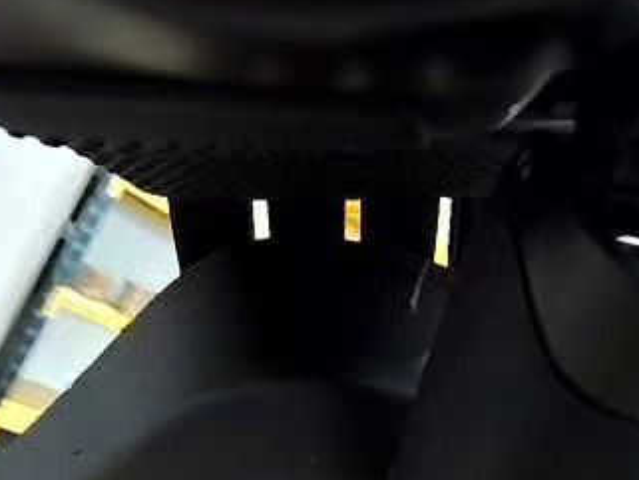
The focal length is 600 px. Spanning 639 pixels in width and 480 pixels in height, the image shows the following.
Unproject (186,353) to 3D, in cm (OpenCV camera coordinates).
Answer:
(-2.5, 2.2, 11.3)

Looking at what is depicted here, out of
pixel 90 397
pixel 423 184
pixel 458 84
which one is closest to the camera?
pixel 458 84

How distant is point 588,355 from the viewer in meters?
0.06

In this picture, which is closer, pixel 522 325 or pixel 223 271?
pixel 522 325

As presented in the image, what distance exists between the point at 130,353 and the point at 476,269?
0.268 feet

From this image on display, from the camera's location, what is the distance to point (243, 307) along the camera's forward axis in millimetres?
113

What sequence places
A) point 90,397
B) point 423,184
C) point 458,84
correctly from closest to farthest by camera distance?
point 458,84 → point 423,184 → point 90,397

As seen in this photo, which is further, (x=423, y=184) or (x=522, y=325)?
(x=423, y=184)

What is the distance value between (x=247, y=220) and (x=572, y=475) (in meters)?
0.08

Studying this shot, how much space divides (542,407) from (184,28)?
0.05 m

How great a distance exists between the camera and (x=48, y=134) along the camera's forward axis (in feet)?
0.23

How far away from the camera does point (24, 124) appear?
0.07 metres

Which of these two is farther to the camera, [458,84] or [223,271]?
[223,271]

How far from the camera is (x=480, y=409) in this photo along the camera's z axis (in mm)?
70

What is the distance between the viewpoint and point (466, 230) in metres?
0.10

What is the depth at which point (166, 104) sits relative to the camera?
64 millimetres

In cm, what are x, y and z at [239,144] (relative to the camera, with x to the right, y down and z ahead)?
(-0.9, -1.0, 7.0)

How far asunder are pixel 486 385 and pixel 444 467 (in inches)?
0.55

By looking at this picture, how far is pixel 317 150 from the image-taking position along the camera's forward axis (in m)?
0.07

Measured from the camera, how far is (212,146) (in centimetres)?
7.4

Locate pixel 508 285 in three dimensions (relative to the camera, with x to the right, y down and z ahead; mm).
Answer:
(21, 5, 66)

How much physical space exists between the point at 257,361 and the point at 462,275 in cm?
4.6
